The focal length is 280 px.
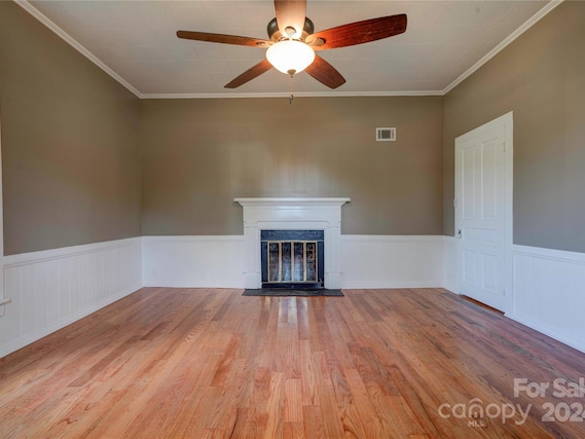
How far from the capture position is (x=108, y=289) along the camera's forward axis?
11.7ft

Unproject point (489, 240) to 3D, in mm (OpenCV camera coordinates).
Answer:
(2342, 245, 3369)

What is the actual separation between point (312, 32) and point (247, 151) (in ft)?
7.52

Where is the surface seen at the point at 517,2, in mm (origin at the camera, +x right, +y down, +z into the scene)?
(1959, -1888, 2473)

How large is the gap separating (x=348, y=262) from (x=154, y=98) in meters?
3.89

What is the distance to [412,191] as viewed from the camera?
4.32 m

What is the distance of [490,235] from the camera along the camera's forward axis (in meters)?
3.35

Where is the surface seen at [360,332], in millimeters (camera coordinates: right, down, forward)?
(646, 1079, 2699)

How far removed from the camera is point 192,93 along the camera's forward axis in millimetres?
4238

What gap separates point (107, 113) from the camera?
3.60 metres

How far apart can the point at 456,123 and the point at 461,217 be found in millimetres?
1311

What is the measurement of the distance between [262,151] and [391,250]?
2478 millimetres

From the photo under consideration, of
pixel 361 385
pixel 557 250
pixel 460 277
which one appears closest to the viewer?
pixel 361 385

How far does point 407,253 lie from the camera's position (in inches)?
171

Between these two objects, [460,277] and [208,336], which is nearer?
[208,336]

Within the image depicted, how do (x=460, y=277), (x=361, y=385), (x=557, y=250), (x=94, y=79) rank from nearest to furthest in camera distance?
(x=361, y=385) → (x=557, y=250) → (x=94, y=79) → (x=460, y=277)

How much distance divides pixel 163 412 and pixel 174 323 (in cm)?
143

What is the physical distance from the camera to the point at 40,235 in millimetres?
2602

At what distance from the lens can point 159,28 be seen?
275 cm

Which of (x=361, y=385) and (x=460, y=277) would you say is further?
(x=460, y=277)

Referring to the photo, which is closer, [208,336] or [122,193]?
[208,336]

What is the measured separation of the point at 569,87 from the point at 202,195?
4.27 meters

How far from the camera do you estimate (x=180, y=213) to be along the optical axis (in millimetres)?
4357
